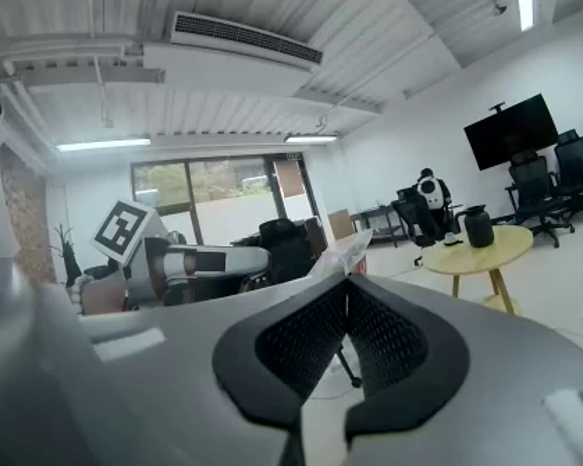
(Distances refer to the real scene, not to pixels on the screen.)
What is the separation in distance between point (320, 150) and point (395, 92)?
2356mm

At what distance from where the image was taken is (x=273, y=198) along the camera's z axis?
183.11 inches

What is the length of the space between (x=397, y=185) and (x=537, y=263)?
3.035m

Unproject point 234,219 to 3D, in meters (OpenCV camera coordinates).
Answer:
(-1.116, -0.249, 4.243)

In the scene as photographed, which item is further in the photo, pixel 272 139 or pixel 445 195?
pixel 272 139

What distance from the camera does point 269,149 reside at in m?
4.561

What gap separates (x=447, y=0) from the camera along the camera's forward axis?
2.986 feet

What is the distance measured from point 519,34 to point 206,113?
513.4 centimetres

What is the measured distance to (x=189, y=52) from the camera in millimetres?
1289

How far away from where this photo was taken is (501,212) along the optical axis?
2321mm

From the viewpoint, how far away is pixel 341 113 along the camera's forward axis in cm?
366.8

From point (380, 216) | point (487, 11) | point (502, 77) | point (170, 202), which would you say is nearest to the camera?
point (487, 11)

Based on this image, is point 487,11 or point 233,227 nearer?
point 487,11

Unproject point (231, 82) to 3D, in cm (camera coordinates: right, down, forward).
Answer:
(-70.3, -147.3, 184.1)

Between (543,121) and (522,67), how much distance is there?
3.545 ft

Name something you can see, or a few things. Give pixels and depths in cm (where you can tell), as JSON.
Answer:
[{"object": "teapot", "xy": [477, 228], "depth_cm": 76.8}, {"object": "tea bag", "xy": [352, 256]}]

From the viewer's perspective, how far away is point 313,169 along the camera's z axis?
15.879 feet

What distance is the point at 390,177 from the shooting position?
395.3 cm
